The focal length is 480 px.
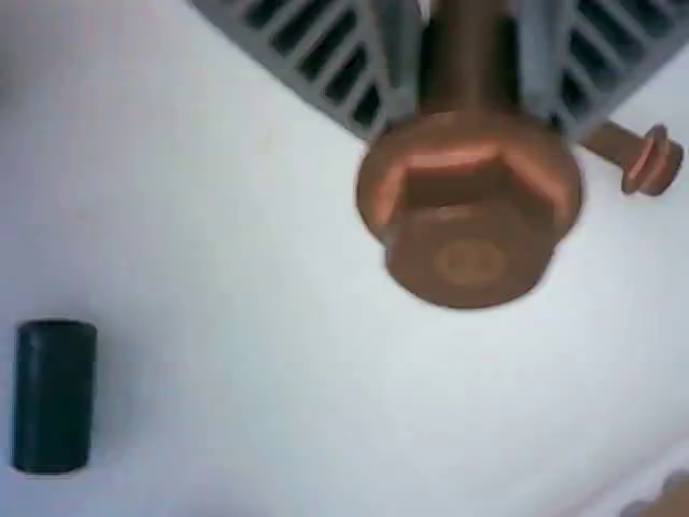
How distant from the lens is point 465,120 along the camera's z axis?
0.201 feet

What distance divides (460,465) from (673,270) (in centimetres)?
14.1

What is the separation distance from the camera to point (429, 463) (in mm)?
251

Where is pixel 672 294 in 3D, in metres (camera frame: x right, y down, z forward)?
(0.158, 0.017, 0.234)

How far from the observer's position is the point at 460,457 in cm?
24.8

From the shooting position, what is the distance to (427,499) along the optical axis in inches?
9.82

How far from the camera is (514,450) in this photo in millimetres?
243

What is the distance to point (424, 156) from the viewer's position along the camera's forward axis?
0.063m

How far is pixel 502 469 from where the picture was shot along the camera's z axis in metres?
0.243

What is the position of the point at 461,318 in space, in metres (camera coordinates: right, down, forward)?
(0.062, 0.031, 0.256)

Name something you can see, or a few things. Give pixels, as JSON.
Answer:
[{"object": "copper hex-flange bolt", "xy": [468, 215]}]

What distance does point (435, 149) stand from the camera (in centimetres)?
6.2

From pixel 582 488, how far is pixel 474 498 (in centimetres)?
5.1

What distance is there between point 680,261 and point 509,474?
0.436 ft
